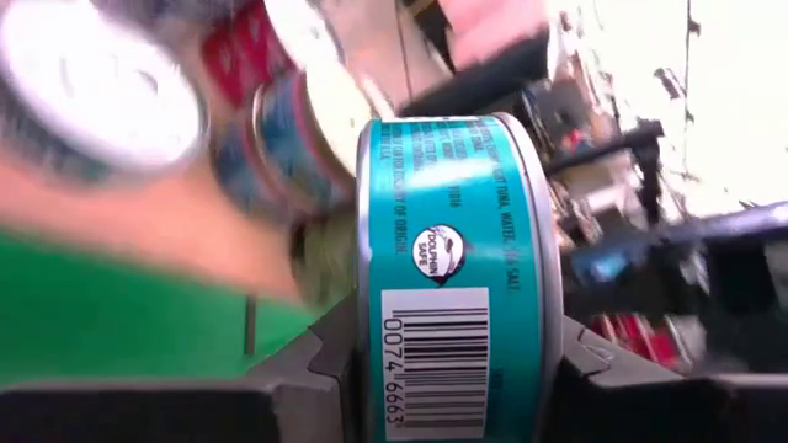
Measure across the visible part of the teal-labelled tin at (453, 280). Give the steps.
Real size ≈ 3.3 cm
Edge pixels: (358, 285), (559, 275)
Size in pixels = √((559 − 358)² + (285 − 275)²) = 201 px
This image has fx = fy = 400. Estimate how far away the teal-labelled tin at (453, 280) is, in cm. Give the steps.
Distance from the camera = focal length × real size / size in pixels = 400 × 3.3 / 201 = 6.6 cm
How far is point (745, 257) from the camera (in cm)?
18.8
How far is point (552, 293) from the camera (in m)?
0.07
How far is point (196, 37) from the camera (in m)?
0.26
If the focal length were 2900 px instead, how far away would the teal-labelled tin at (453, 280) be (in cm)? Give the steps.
Distance from the camera = focal length × real size / size in pixels = 2900 × 3.3 / 201 = 47.6 cm
